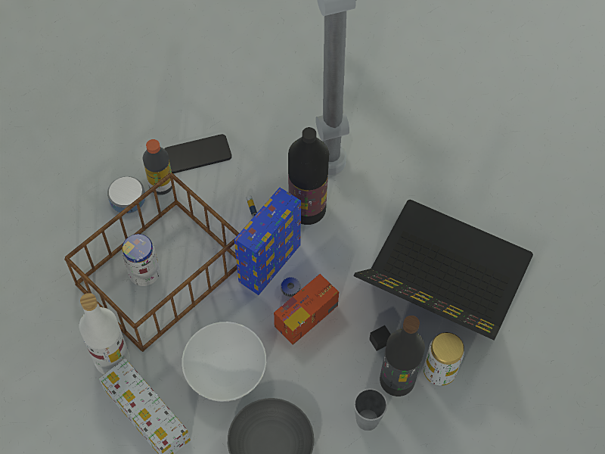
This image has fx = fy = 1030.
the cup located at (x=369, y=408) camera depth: 2.2 meters
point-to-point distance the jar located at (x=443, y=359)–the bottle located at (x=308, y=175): 0.5 meters
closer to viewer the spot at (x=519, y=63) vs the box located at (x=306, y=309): The box located at (x=306, y=309)
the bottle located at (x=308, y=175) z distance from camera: 2.2 meters
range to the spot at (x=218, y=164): 2.5 meters
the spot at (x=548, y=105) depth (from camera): 2.5 meters
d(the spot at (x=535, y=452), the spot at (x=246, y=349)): 0.6 meters
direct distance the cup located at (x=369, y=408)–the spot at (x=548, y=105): 0.9 meters
